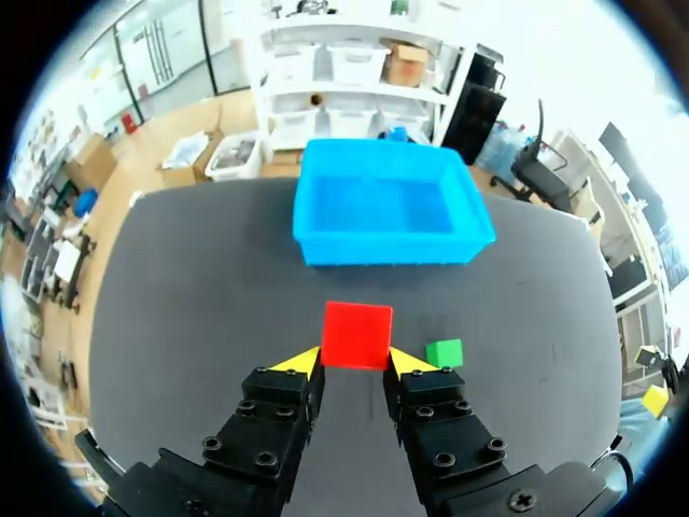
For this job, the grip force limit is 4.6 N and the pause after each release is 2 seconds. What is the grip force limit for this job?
4.6 N
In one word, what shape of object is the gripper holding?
Cube
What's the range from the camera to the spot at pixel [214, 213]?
It's about 302 millimeters away.
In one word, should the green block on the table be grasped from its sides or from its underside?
Sides
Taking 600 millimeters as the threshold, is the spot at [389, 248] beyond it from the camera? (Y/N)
N.
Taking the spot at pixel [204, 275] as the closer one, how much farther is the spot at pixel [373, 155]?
The spot at pixel [373, 155] sits 48 millimeters further back.
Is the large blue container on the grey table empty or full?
Empty
